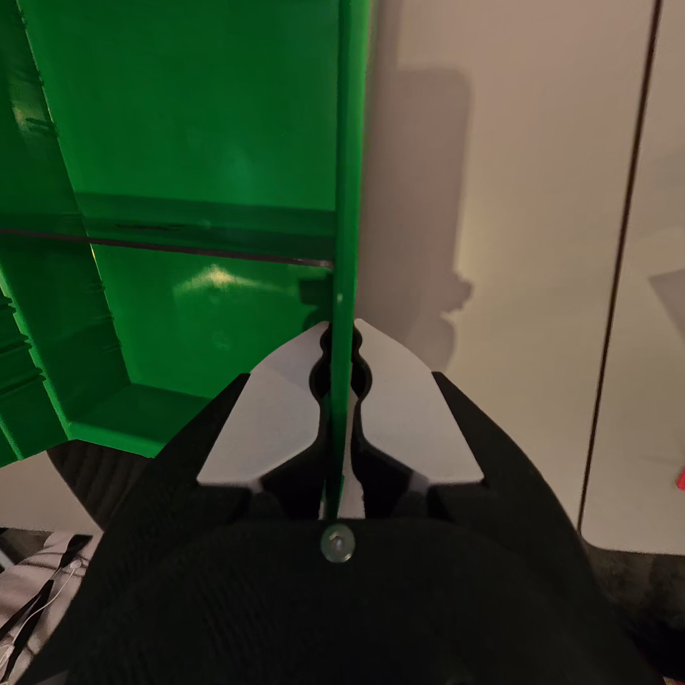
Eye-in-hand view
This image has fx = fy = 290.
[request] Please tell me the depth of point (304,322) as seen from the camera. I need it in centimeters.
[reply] 17.4
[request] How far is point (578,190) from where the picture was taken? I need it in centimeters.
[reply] 13.8
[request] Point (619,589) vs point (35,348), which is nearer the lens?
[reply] point (35,348)
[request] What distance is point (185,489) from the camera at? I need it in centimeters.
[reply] 6.2
